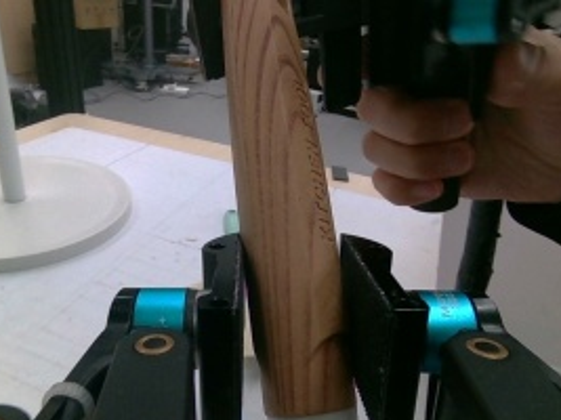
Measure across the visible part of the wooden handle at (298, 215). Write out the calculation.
Actual size ≈ 1.7 cm
Edges: (241, 223), (330, 212)
Size in pixels = √((330 - 241)² + (223 - 212)²) = 90 px
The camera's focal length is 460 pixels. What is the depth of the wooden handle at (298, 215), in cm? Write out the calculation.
Distance = focal length × actual size / size in pixels = 460 × 1.7 / 90 = 8.7 cm
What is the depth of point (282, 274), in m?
0.079
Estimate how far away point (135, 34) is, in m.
3.303
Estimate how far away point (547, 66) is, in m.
0.174
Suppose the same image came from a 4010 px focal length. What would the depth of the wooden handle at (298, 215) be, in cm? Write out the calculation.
Distance = focal length × actual size / size in pixels = 4010 × 1.7 / 90 = 75.7 cm
